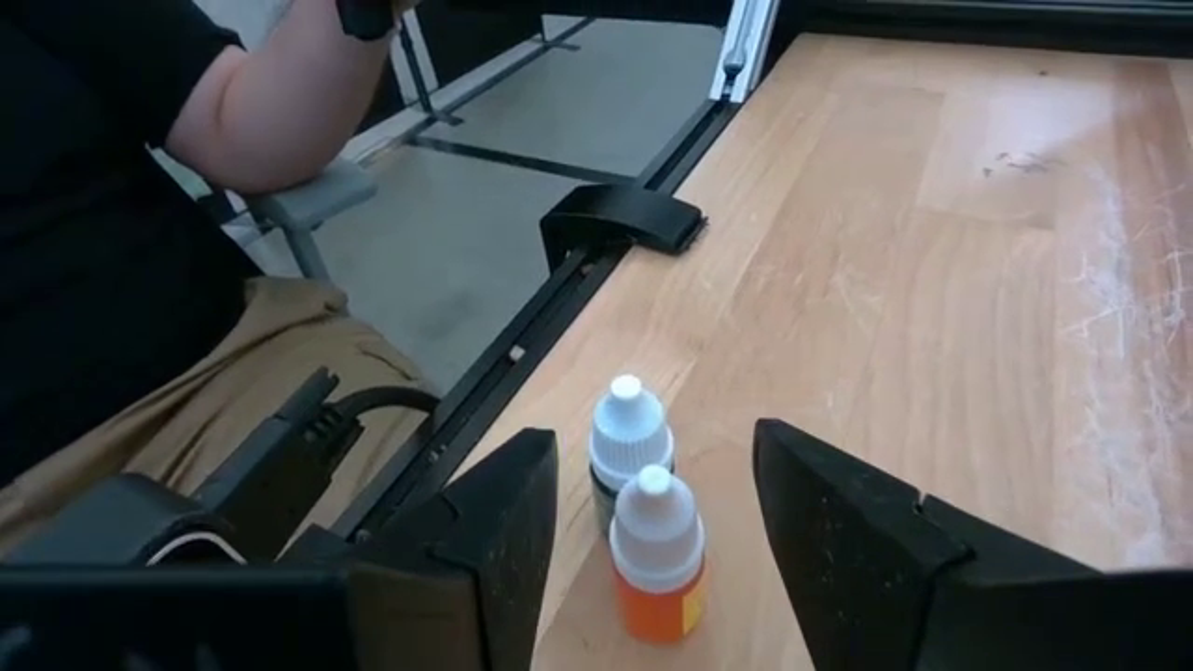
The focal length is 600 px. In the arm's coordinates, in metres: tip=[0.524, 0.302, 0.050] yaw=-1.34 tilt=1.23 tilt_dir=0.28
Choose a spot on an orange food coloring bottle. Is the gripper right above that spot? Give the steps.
Orange food coloring bottle: at (657, 530)
Going straight down, the gripper lands at: (659, 467)
Offset right in the image ≈ -0.001 m
Offset up in the image ≈ -0.013 m
Image right, in the arm's axes = (cos(yaw), sin(yaw)) = (cos(-1.34), sin(-1.34)) = (0.229, -0.973)
Image up, in the arm's axes = (-sin(yaw), cos(yaw)) = (0.973, 0.229)
Move = offset right * image right + offset up * image up = -0.001 * (0.229, -0.973) + (-0.013) * (0.973, 0.229) = (-0.013, -0.002) m
New position = tip + move = (0.524, 0.302) + (-0.013, -0.002) = (0.511, 0.300) m
Length of the move = sqrt((-0.013)^2 + (-0.002)^2) = 0.013 m
Lined up (within 0.02 m)? 0.013 < 0.02, so yes
